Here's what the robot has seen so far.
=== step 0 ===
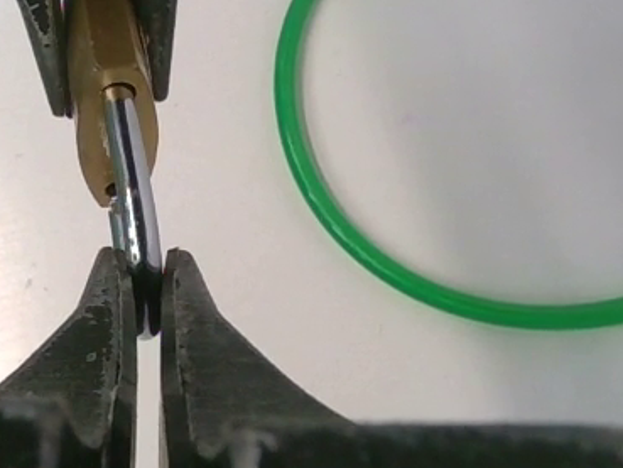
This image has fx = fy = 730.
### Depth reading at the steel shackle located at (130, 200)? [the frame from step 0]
13.2 cm

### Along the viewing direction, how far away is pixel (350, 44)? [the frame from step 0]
42.8 cm

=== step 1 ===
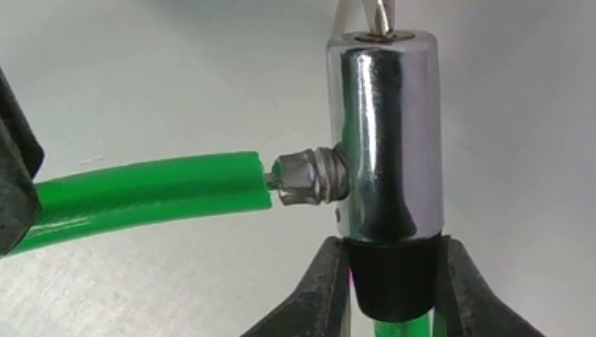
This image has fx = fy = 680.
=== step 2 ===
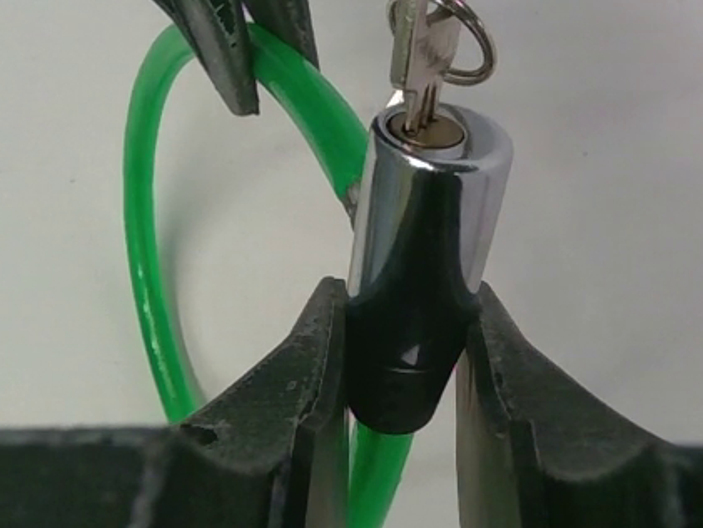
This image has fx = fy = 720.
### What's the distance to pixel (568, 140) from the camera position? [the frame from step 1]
18.4 cm

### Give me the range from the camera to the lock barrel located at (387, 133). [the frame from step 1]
12.5 cm

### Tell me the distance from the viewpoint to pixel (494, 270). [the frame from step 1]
19.4 cm

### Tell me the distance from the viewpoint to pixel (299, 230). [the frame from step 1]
19.1 cm

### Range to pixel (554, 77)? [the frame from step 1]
18.0 cm

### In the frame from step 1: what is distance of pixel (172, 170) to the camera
13.1 cm

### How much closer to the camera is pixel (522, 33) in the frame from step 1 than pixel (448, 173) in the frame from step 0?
23.3 cm

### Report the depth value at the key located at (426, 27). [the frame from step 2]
9.0 cm

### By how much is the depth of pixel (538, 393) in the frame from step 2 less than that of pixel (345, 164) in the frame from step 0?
31.9 cm

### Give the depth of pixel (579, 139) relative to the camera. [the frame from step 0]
42.0 cm

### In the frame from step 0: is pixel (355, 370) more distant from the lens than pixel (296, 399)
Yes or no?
Yes

